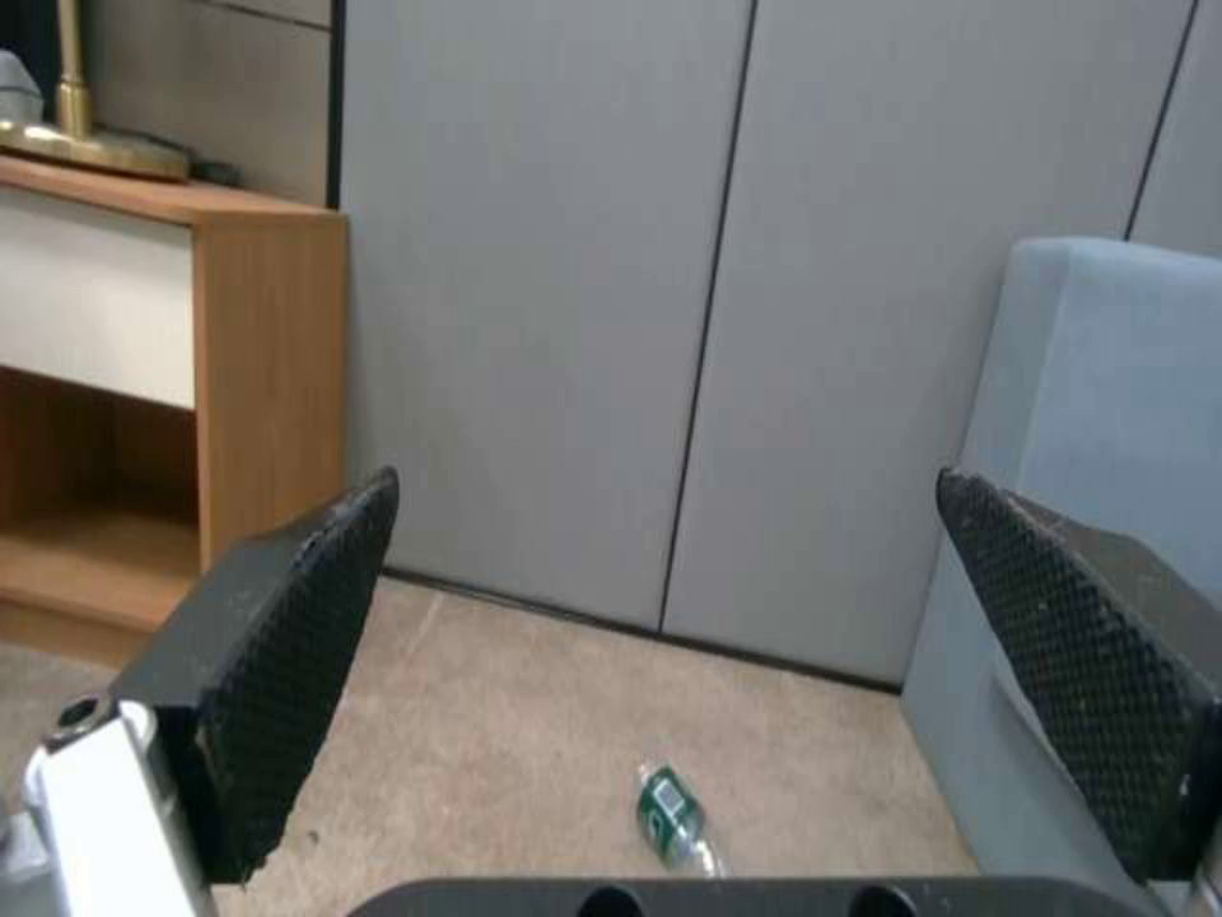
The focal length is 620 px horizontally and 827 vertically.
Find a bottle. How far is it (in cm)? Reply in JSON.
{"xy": [672, 819], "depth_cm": 66.9}
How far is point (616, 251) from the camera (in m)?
0.904
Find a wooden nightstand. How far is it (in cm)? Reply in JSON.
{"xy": [172, 313], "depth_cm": 65.2}
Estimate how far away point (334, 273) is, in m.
0.883
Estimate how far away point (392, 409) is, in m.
1.014
